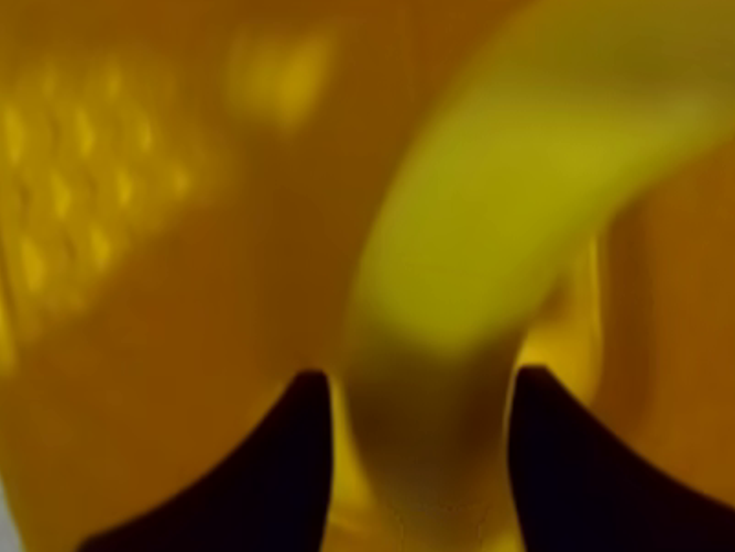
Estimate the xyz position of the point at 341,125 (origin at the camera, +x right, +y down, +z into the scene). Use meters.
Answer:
(-0.008, -0.043, 0.201)

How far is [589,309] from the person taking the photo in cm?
20.2

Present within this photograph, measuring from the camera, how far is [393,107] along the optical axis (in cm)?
19.7

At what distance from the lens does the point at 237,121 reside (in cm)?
20.6

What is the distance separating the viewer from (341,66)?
19.8 centimetres

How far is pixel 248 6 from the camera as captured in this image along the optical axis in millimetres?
197

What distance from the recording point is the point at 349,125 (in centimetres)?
20.1

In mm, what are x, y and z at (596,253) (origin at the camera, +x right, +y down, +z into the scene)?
(66, -6, 198)

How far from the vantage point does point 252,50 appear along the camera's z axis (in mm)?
201

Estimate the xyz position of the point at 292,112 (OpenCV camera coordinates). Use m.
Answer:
(-0.022, -0.048, 0.203)

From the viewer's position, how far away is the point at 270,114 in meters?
0.20

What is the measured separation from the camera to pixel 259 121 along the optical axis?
0.21m
